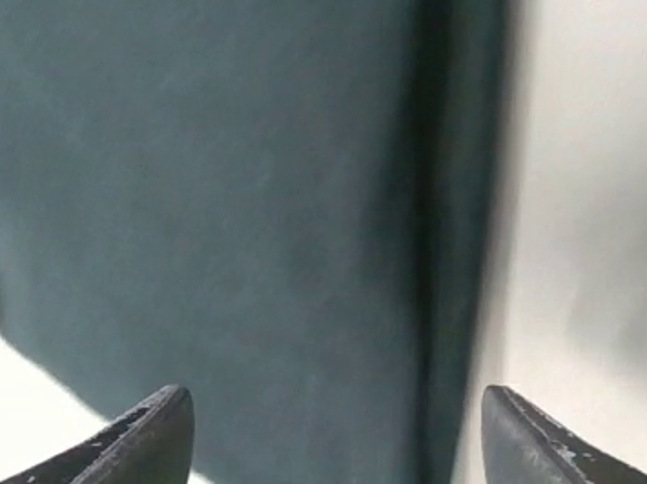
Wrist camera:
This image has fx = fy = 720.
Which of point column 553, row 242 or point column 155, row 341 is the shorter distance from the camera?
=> Pretty sure it's point column 553, row 242.
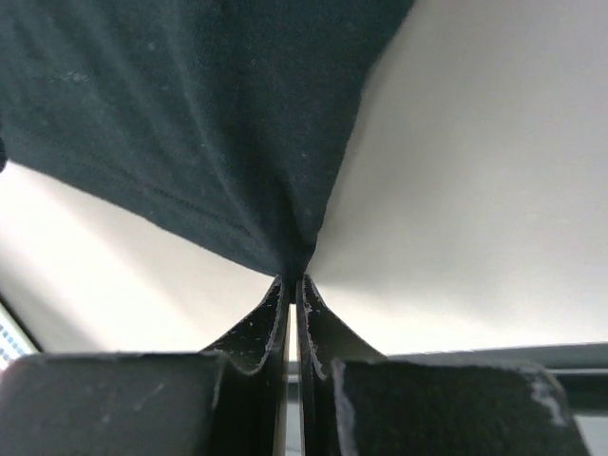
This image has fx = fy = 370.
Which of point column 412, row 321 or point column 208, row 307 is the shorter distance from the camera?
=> Pretty sure it's point column 412, row 321.
